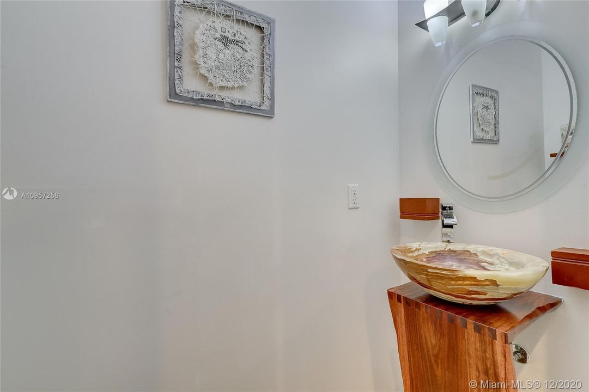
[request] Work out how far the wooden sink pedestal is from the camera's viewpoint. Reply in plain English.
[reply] Looks like 769 millimetres.
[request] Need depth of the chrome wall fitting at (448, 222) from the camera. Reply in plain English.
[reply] 1135 millimetres from the camera.
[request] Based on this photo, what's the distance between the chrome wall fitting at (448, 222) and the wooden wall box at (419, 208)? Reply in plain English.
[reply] It's about 115 millimetres.
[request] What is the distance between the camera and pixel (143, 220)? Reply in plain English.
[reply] Roughly 853 millimetres from the viewpoint.
